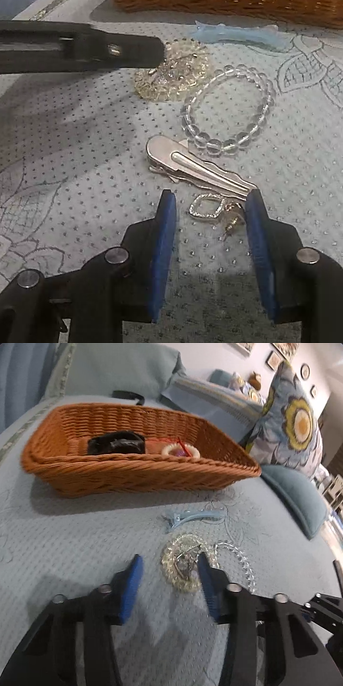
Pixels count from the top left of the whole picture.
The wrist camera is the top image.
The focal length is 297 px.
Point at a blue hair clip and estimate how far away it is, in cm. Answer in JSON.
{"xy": [237, 34], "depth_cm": 20.7}
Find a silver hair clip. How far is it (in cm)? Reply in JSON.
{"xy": [199, 171], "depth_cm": 13.4}
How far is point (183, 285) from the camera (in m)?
0.11
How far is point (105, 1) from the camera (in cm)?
31.6
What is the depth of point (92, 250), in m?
0.12
